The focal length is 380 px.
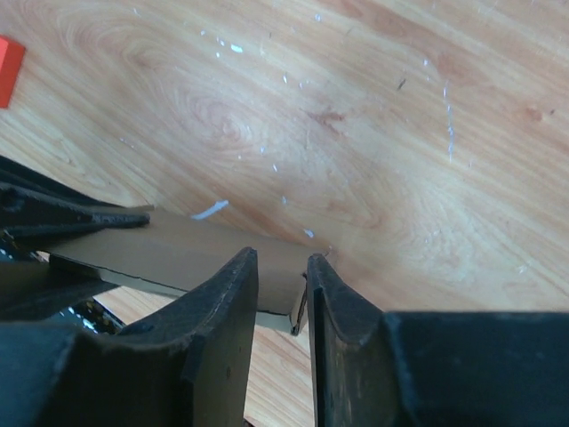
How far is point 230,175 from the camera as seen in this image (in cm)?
25.2

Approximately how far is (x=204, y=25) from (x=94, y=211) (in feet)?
0.468

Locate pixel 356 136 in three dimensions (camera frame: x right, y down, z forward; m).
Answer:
(0.043, -0.046, 0.226)

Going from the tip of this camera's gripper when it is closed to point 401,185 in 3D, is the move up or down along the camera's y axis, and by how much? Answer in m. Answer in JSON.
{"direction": "up", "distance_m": 0.034}

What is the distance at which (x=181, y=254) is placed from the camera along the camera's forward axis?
0.597ft

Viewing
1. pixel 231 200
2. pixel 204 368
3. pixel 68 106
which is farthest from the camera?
pixel 68 106

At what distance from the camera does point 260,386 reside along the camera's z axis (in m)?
0.260

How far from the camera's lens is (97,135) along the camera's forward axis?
27.9 cm

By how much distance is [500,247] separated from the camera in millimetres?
208

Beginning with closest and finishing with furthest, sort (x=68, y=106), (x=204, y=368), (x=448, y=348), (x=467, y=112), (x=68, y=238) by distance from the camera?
(x=448, y=348) → (x=204, y=368) → (x=68, y=238) → (x=467, y=112) → (x=68, y=106)

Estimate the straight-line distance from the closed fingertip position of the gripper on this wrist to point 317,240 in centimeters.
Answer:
9.2

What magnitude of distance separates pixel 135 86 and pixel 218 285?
21.2 centimetres

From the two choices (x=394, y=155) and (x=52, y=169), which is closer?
(x=394, y=155)

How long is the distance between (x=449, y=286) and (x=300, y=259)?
0.089 metres

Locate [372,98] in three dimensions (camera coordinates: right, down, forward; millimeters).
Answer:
(51, -67, 221)

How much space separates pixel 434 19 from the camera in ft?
0.678

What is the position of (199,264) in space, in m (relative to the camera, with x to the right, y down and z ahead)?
(-0.039, 0.024, 0.178)

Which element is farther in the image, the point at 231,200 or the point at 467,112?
the point at 231,200

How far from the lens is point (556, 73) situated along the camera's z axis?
192mm

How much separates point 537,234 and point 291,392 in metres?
0.180

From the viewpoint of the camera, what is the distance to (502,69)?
199 millimetres

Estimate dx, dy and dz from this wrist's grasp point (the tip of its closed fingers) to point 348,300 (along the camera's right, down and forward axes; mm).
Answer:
(17, 4, -57)

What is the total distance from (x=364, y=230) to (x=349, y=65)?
98 millimetres

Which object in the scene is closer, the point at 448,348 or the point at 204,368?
the point at 448,348

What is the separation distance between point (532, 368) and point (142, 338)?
0.057 metres

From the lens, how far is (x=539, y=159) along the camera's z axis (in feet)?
0.651

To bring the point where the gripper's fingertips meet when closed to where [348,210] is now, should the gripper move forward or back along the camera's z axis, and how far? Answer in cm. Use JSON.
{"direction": "forward", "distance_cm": 8.2}
